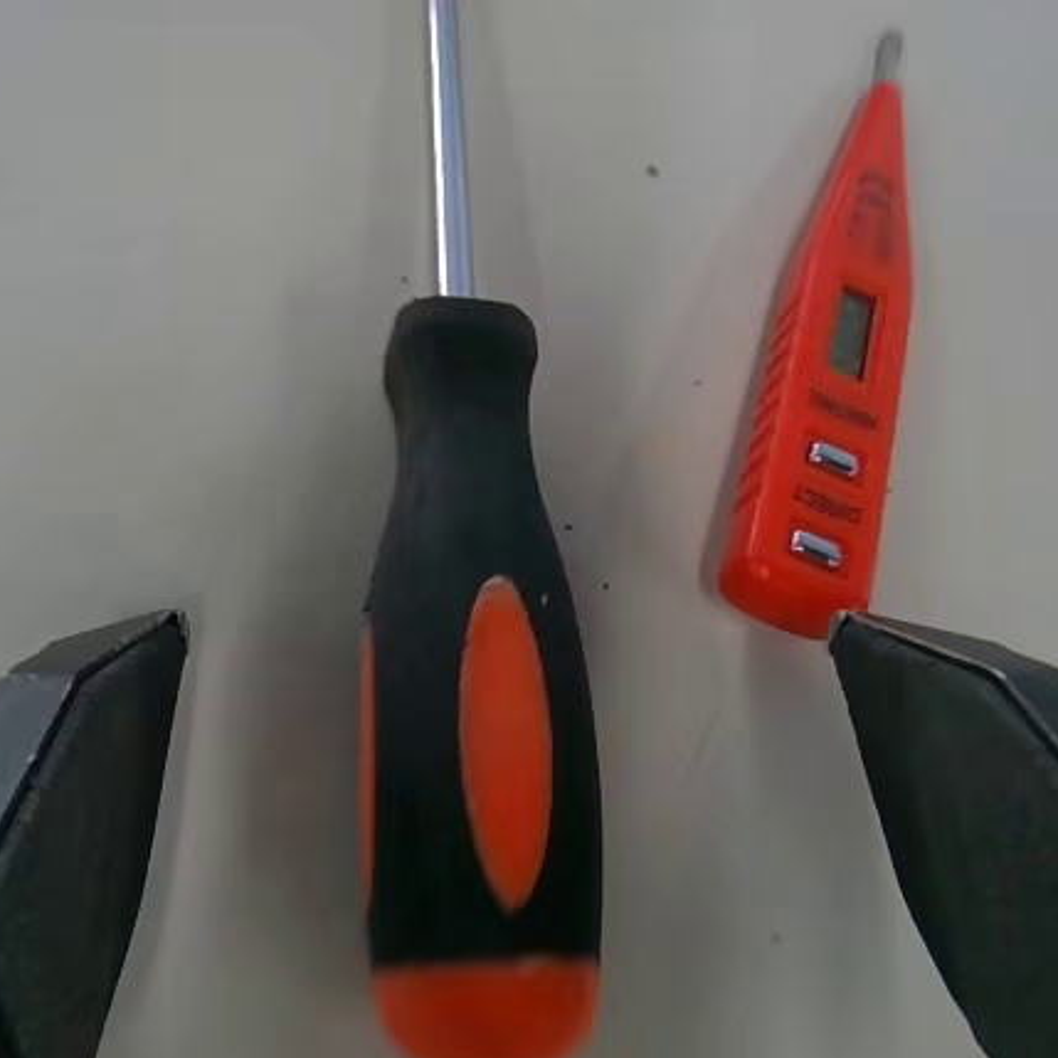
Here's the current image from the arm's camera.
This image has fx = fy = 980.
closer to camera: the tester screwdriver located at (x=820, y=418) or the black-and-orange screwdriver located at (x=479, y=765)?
The black-and-orange screwdriver

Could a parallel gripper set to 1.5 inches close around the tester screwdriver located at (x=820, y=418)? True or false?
True

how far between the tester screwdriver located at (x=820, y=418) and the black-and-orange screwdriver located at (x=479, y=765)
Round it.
About 6 centimetres

